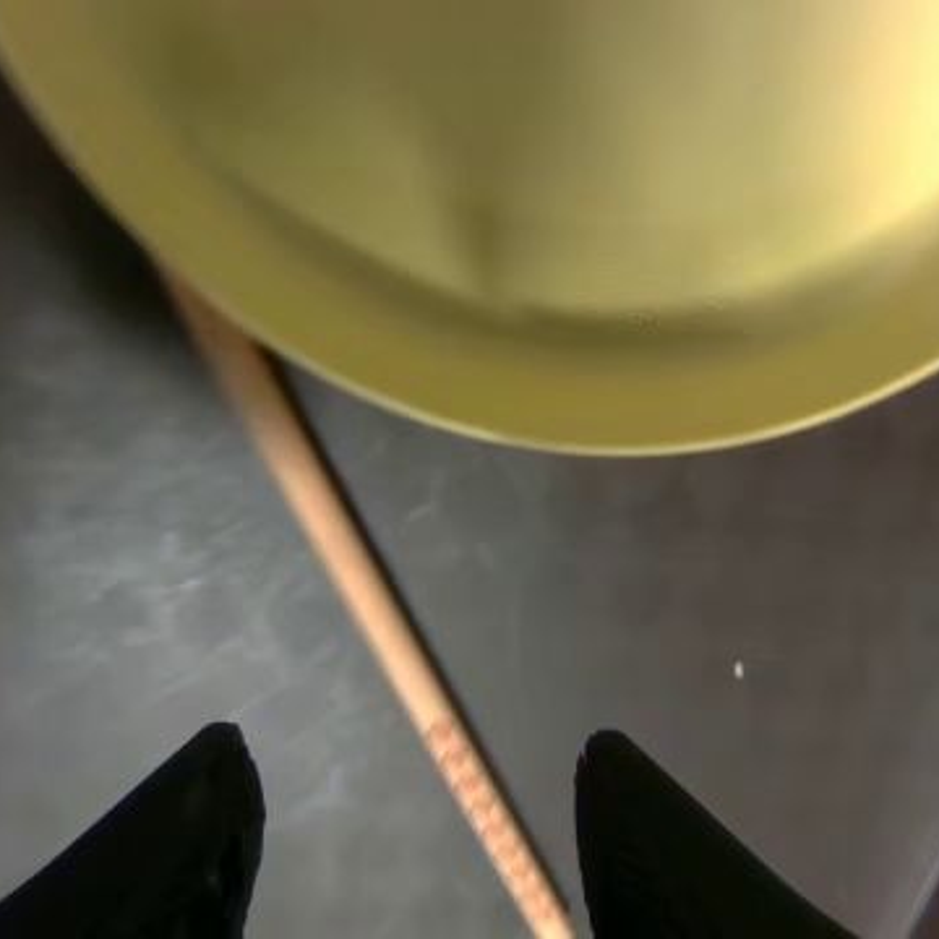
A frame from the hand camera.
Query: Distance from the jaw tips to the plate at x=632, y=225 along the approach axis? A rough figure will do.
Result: 68 millimeters
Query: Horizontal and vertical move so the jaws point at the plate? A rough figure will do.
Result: 35 millimeters right, 48 millimeters up
